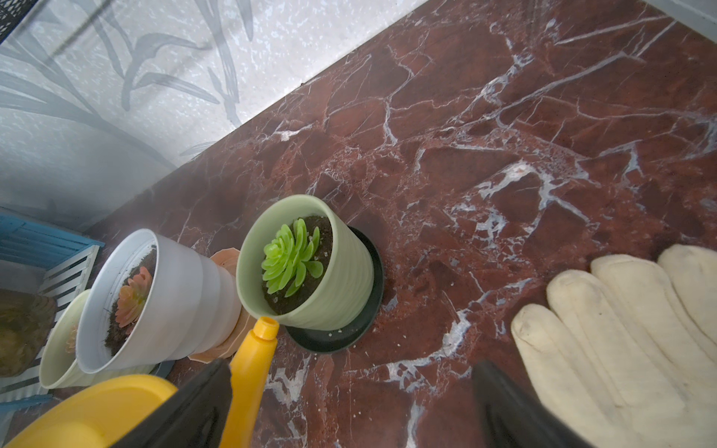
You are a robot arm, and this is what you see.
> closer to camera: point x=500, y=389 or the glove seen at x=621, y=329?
Point x=500, y=389.
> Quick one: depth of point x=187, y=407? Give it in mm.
66 mm.
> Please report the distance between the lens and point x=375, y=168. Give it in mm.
323 mm.
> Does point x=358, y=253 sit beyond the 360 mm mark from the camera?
Nope.
